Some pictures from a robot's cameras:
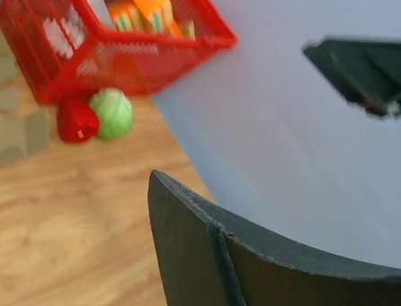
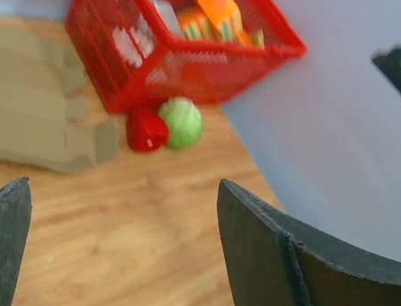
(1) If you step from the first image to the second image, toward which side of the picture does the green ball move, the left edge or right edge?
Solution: Right edge.
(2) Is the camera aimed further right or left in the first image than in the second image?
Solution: Right.
